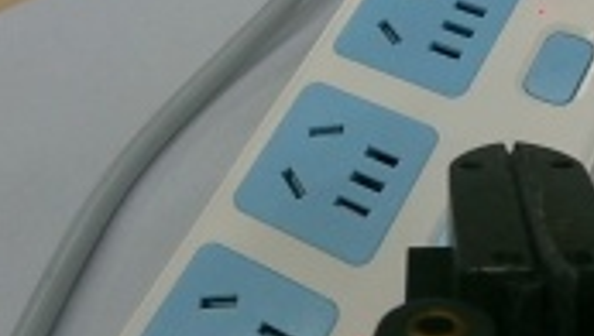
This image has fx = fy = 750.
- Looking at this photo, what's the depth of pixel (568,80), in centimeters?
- 15.4 cm
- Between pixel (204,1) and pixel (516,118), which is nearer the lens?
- pixel (516,118)
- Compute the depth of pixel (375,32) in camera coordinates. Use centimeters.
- 17.3 cm
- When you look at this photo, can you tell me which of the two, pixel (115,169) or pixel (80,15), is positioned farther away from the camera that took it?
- pixel (80,15)
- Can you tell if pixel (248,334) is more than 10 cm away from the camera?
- yes
